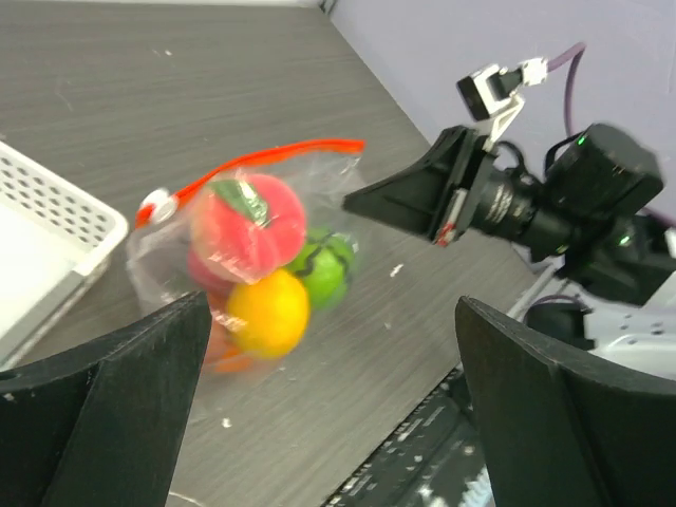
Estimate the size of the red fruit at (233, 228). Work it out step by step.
Physical size ≈ 7.9 cm
Edge pixels: (191, 228), (305, 228)
Size in the image = 305 - 191 = 114 px
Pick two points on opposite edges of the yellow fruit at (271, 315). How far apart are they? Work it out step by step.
Physical size ≈ 6.5 cm
Edge pixels: (230, 331), (308, 302)
Size in the image = √((308 - 230)² + (331 - 302)²) = 83 px
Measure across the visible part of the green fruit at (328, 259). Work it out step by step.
Physical size ≈ 5.7 cm
Edge pixels: (308, 292), (343, 238)
Size in the image = √((343 - 308)² + (292 - 238)²) = 64 px
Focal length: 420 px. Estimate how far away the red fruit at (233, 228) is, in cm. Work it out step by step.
Distance = focal length × physical size / size in the image = 420 × 7.9 / 114 = 29.1 cm
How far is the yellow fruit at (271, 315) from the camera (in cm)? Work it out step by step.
Distance = focal length × physical size / size in the image = 420 × 6.5 / 83 = 32.9 cm
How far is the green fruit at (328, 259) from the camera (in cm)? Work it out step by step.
Distance = focal length × physical size / size in the image = 420 × 5.7 / 64 = 37.4 cm
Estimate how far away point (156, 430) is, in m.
0.105
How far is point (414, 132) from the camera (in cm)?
79.9
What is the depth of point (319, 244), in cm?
35.4
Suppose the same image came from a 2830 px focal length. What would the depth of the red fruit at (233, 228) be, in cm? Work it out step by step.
Distance = focal length × physical size / size in the image = 2830 × 7.9 / 114 = 196.1 cm
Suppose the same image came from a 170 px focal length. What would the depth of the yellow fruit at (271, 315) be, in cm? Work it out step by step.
Distance = focal length × physical size / size in the image = 170 × 6.5 / 83 = 13.3 cm
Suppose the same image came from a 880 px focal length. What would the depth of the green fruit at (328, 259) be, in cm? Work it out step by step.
Distance = focal length × physical size / size in the image = 880 × 5.7 / 64 = 78.4 cm
